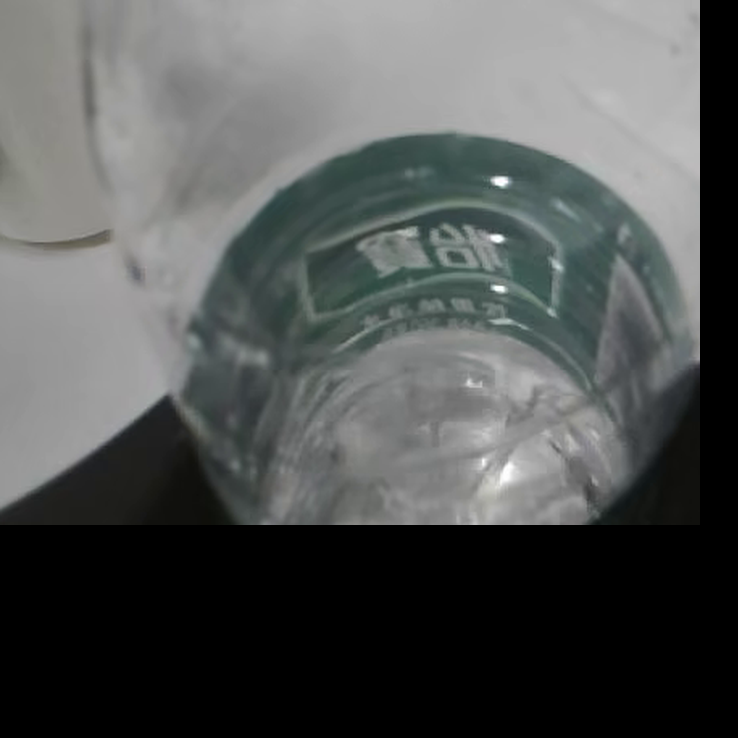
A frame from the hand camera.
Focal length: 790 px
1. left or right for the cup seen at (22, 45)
left
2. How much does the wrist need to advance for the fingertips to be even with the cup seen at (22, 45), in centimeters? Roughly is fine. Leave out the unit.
7
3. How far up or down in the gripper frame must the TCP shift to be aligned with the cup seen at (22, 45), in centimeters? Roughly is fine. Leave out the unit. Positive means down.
-4
